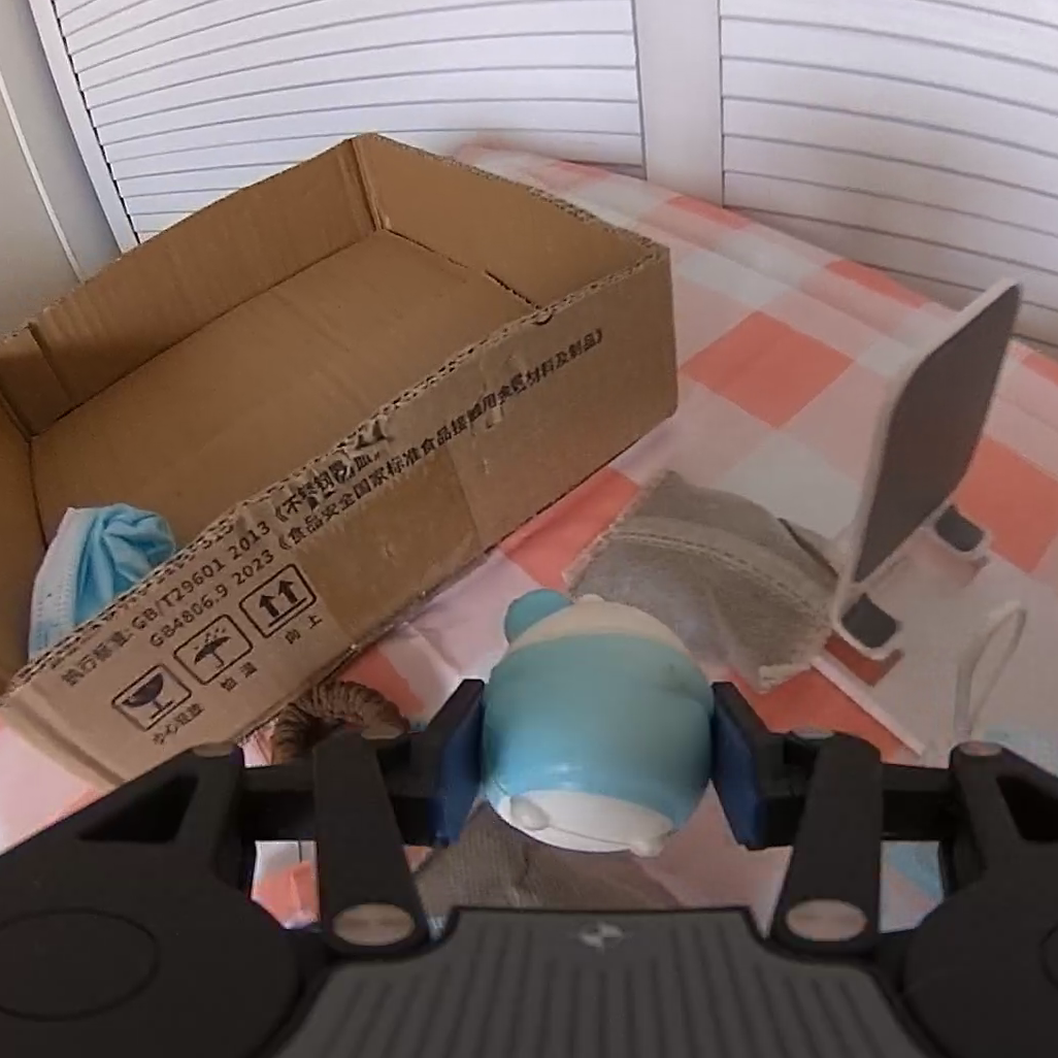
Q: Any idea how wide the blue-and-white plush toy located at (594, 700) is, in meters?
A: Something like 0.040 m.
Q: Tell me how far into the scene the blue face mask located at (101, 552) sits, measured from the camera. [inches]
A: I'd estimate 8.7 in.
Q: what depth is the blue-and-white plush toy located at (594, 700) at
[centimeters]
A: Depth: 12.6 cm.
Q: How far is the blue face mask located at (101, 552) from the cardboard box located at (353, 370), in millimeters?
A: Around 147 mm, point to point.
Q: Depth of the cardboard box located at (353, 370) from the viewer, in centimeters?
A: Around 33.1 cm.
